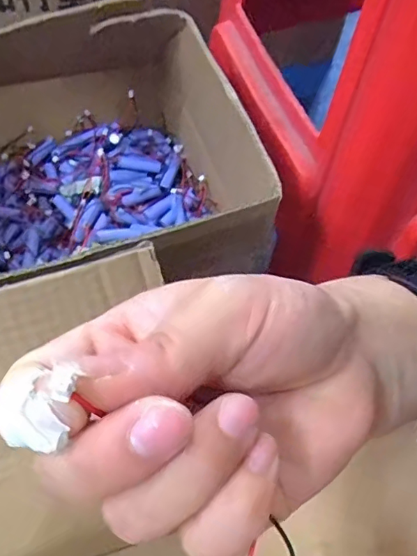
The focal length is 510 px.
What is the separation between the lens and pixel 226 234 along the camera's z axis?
0.362 meters

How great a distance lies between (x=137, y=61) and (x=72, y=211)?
182 mm

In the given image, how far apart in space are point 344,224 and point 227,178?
12.3 cm

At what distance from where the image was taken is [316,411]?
144mm

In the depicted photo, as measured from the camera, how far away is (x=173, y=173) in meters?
0.622

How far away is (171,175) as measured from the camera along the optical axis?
2.043 ft

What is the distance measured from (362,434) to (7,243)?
1.770 feet

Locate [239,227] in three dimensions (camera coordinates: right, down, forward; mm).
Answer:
(21, -35, 361)

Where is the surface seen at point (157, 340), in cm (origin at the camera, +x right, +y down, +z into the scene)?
(-1.2, 1.5, 12.1)

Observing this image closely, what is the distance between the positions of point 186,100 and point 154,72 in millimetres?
46

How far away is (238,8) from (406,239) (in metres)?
0.284

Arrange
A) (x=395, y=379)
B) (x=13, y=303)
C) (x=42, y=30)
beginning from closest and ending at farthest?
(x=395, y=379), (x=13, y=303), (x=42, y=30)

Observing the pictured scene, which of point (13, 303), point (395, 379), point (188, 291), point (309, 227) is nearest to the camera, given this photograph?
point (188, 291)

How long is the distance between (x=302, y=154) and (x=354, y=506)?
0.297 m

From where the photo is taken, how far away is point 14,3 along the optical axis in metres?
0.641

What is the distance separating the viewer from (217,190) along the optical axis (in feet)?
1.797

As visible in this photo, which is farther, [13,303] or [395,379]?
[13,303]

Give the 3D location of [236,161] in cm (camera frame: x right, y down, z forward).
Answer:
(2.5, -10.7, 48.0)

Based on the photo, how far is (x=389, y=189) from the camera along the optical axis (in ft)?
1.437

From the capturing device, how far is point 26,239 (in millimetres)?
572

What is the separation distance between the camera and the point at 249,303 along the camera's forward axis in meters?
0.130

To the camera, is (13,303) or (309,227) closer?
(13,303)
